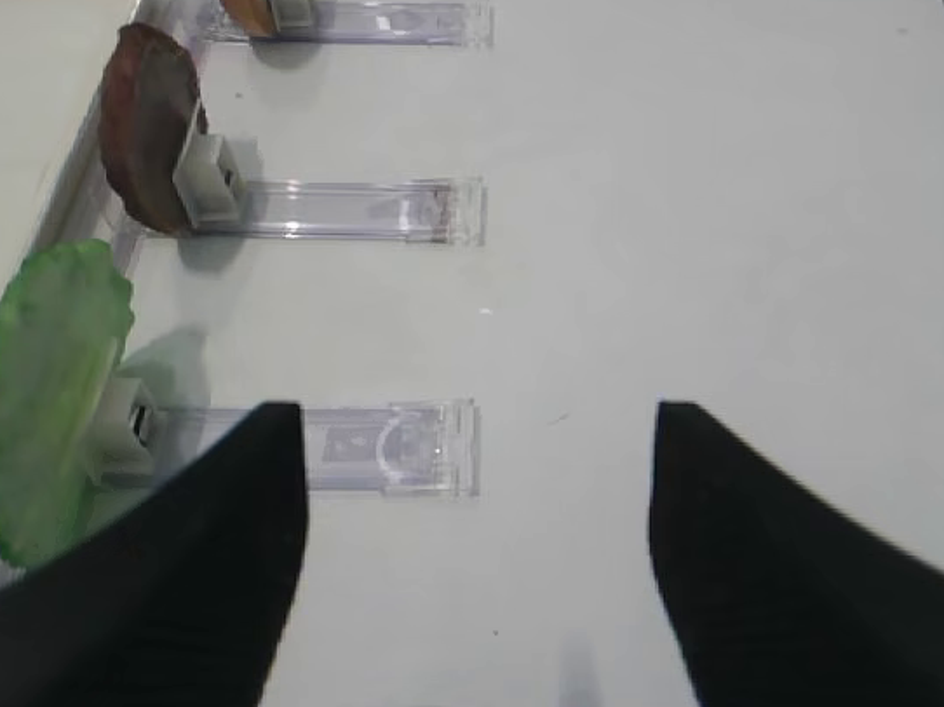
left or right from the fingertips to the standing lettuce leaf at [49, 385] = left
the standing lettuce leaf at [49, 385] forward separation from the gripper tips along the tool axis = 15cm
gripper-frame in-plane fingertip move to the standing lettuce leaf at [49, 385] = 14cm left and 7cm down
